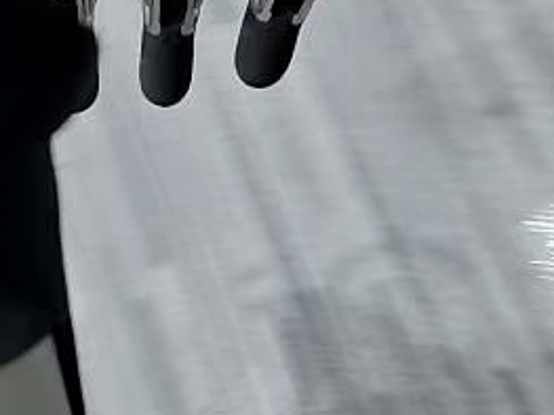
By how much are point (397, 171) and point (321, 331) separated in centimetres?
16.1

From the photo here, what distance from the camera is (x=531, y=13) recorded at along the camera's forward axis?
1.876ft

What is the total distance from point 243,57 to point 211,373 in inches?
20.57

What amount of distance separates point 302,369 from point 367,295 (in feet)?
0.308

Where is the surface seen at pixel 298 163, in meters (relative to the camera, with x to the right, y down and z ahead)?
(0.017, -0.043, 0.633)

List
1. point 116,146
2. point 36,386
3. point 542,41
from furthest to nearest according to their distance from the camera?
point 116,146
point 542,41
point 36,386

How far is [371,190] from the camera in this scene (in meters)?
0.606

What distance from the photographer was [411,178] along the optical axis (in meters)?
0.594

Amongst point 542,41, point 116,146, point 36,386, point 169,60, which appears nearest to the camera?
point 36,386

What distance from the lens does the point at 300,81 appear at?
0.639m

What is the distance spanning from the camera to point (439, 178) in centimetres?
58.7

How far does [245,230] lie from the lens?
25.58 inches

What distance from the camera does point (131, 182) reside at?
2.312 ft

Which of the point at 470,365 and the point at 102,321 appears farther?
the point at 102,321

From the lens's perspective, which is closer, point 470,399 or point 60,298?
point 60,298

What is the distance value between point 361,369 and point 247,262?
0.466 ft

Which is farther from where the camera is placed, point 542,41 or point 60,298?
point 542,41

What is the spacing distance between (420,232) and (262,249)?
0.144m

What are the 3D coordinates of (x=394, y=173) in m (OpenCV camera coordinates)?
(0.098, -0.030, 0.600)

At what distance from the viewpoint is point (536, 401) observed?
55.9 centimetres

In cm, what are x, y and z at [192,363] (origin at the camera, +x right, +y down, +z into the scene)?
(-8.8, 16.3, 66.8)

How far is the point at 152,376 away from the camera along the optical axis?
0.685 m
